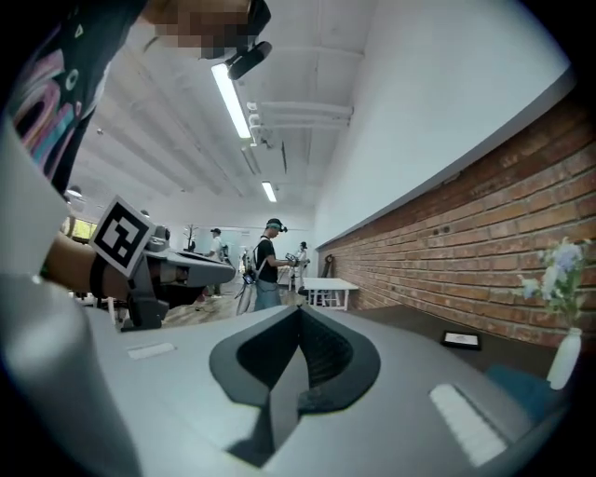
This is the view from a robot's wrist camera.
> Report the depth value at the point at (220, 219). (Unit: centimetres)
425.2 centimetres
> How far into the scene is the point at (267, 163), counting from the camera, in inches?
93.0 inches
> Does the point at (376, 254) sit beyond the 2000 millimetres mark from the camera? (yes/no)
no
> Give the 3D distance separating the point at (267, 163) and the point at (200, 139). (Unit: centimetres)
160.1 centimetres
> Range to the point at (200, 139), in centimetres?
217.1 centimetres
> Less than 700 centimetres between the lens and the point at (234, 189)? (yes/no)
yes
